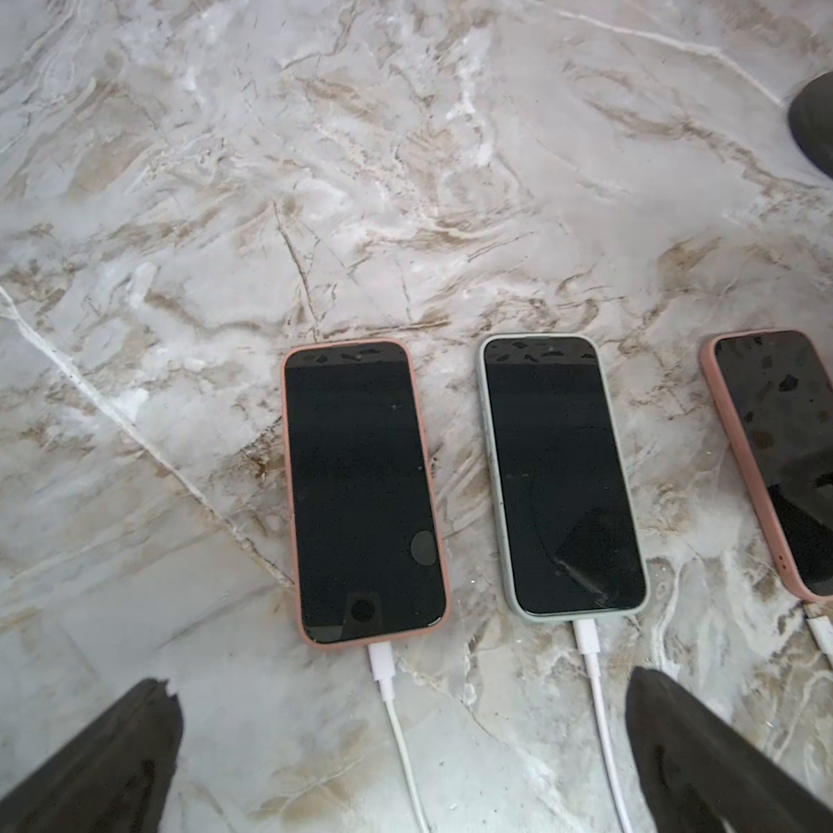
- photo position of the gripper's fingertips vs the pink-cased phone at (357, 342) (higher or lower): lower
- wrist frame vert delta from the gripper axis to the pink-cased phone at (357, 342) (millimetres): up: 11
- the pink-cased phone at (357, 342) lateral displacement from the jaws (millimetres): left: 25
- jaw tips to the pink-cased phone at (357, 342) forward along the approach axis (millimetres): 195
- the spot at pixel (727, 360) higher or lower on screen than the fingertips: higher
